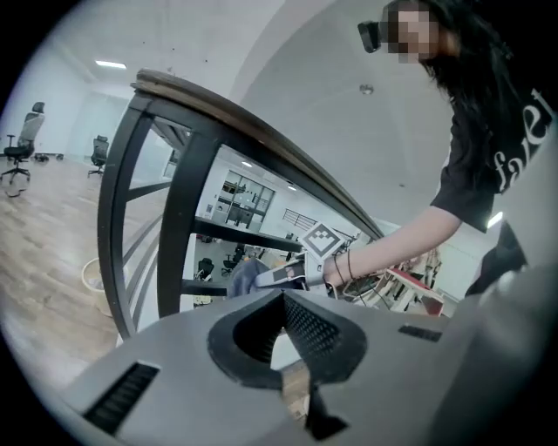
- Estimate the distance between the camera and the cloth @ 239,280.
[1] 252 millimeters
[2] 127 millimeters
[3] 499 millimeters
- [1]
- Let me know the depth of the handrail @ 245,118.
[1] 210 millimeters
[2] 80 millimeters
[3] 130 millimeters
- [1]
- Measure how much further back the spot at pixel 367,173 is relative to the spot at pixel 292,162.
[1] 3853 millimeters
[2] 946 millimeters
[3] 1909 millimeters
- [1]
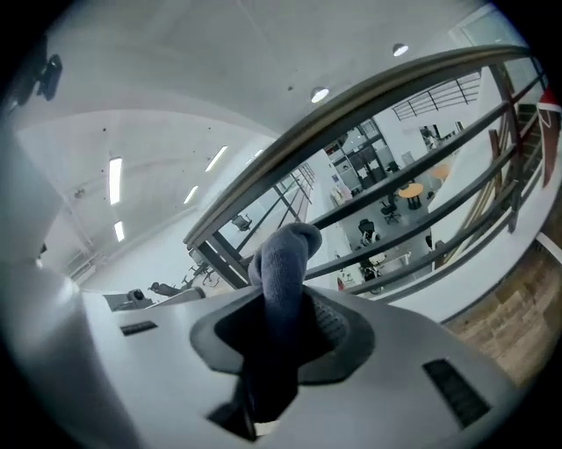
- Estimate the distance between the camera and the cloth @ 284,255.
[1] 61 millimeters
[2] 97 millimeters
[3] 24 millimeters
[4] 39 millimeters
- [2]
- Let me know the depth of the spot at pixel 328,244.
[1] 2831 millimeters
[2] 425 millimeters
[3] 1504 millimeters
[4] 799 millimeters
- [3]
- Measure how much further back the spot at pixel 217,124 is relative to the spot at pixel 373,113.
[1] 2337 millimeters
[2] 5029 millimeters
[3] 7378 millimeters
[4] 3428 millimeters
- [4]
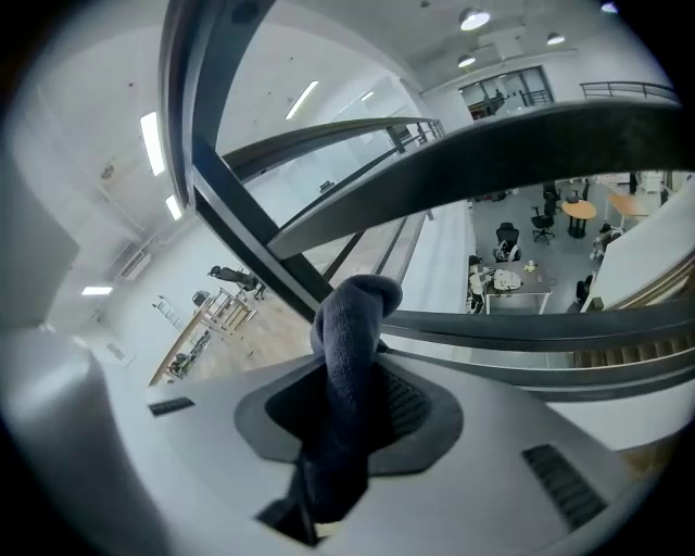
- Estimate the distance between the camera and the cloth @ 351,349.
[1] 154 millimeters
[2] 96 millimeters
[3] 60 millimeters
- [2]
- Let me know the depth of the spot at pixel 218,220.
[1] 144 millimeters
[2] 69 millimeters
[3] 301 millimeters
- [3]
- Measure how much further back the spot at pixel 249,148 is relative to the spot at pixel 234,214.
[1] 61 millimeters
[2] 30 millimeters
[3] 14 millimeters
[4] 126 millimeters
- [4]
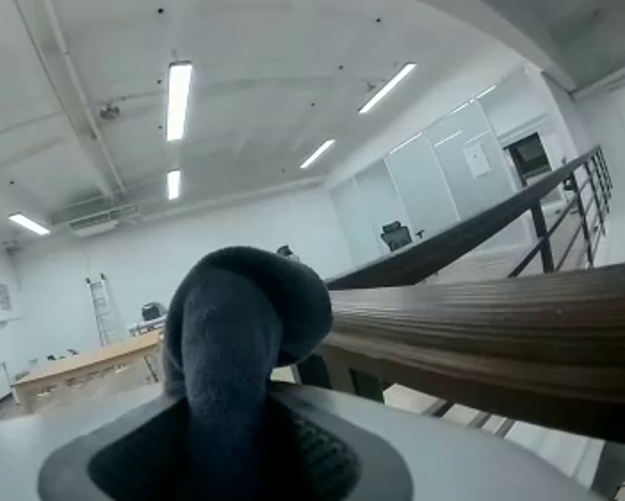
- Estimate the distance between the camera and the spot at pixel 403,148.
[1] 5587 millimeters
[2] 7968 millimeters
- [1]
- Let me know the depth of the dark blue cloth @ 232,337.
[1] 96 millimeters
[2] 164 millimeters
- [1]
- Measure how much further back the spot at pixel 264,179 is relative to the spot at pixel 9,50.
[1] 3819 millimeters
[2] 5581 millimeters
- [2]
